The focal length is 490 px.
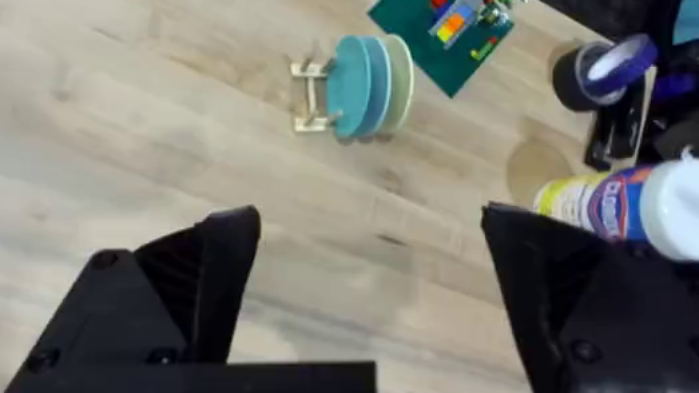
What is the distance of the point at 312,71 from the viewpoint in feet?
1.934

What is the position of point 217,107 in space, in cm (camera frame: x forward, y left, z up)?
(57.3, 15.4, 10.4)

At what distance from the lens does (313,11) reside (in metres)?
0.615

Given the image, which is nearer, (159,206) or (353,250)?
(159,206)

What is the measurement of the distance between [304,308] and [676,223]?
16.17 inches

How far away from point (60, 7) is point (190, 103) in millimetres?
166

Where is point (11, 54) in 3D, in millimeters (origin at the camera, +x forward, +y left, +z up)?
(520, 353, 149)

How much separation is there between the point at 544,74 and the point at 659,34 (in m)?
1.496

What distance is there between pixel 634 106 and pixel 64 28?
2.454 ft

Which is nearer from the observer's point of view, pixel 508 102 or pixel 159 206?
pixel 159 206

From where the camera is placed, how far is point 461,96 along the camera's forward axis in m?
0.665

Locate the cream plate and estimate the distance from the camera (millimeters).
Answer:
(396,83), 529 millimeters

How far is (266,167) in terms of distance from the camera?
58.4 centimetres

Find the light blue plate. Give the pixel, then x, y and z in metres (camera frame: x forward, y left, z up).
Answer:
(350, 86), at (0.522, -0.002, 0.119)

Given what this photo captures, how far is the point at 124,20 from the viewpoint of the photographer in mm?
553

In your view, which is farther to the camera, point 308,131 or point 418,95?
point 418,95

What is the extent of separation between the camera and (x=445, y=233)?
0.642m

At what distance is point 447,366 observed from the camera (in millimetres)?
626

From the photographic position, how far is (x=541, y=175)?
27.19 inches
